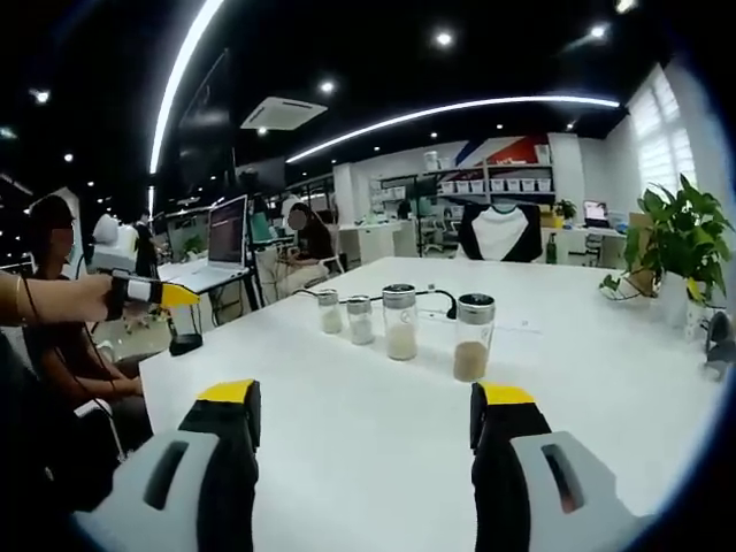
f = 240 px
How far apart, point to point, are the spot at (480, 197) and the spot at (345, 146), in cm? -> 349.6 cm or so.
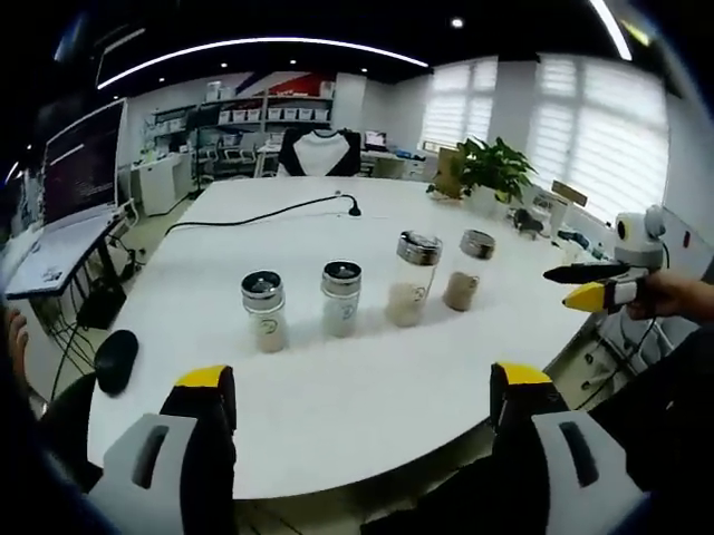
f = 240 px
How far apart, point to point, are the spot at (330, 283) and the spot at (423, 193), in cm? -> 99.7 cm or so.
